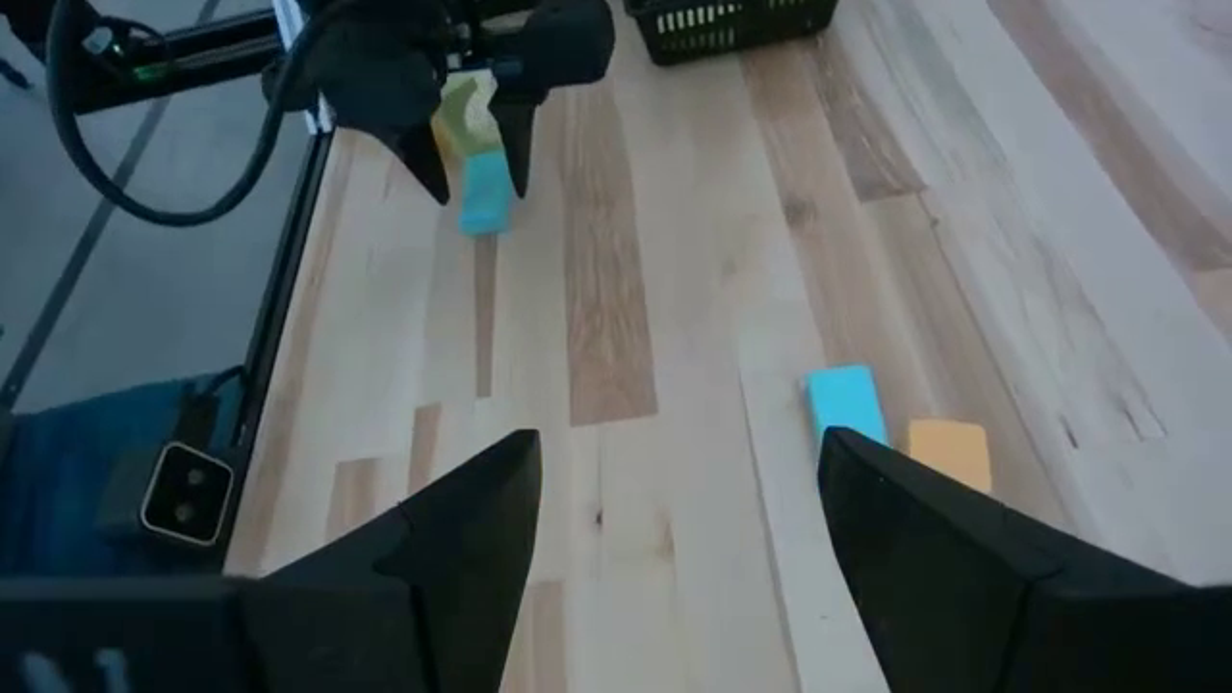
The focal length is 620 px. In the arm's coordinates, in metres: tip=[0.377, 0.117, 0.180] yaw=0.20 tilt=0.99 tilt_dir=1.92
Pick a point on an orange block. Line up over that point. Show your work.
Orange block: at (948, 443)
Going straight down, the gripper lands at: (752, 645)
Error right in the image ≈ 0.089 m
Error up in the image ≈ 0.067 m
Image right, in the arm's axes = (cos(yaw), sin(yaw)) = (cos(0.20), sin(0.20)) = (0.980, 0.199)
Image up, in the arm's axes = (-sin(yaw), cos(yaw)) = (-0.199, 0.980)
Move = error right × image right + error up × image up = 0.089 × (0.980, 0.199) + 0.067 × (-0.199, 0.980) = (0.074, 0.083) m
New position = tip + move = (0.377, 0.117) + (0.074, 0.083) = (0.451, 0.200) m
Distance to move = √(0.074² + 0.083²) = 0.111 m
Lined up before the move (within 0.02 m)? 0.111 ≥ 0.02, so no
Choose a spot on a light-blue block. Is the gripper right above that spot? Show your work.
Light-blue block: at (489, 185)
Going straight down, the gripper lands at: (752, 645)
Error right in the image ≈ -0.134 m
Error up in the image ≈ 0.274 m
Image right, in the arm's axes = (cos(yaw), sin(yaw)) = (cos(0.20), sin(0.20)) = (0.980, 0.199)
Image up, in the arm's axes = (-sin(yaw), cos(yaw)) = (-0.199, 0.980)
Move = error right × image right + error up × image up = -0.134 × (0.980, 0.199) + 0.274 × (-0.199, 0.980) = (-0.186, 0.242) m
New position = tip + move = (0.377, 0.117) + (-0.186, 0.242) = (0.191, 0.359) m
Distance to move = √((-0.186)² + 0.242²) = 0.305 m
Lined up (within 0.02 m)? 0.305 ≥ 0.02, so no
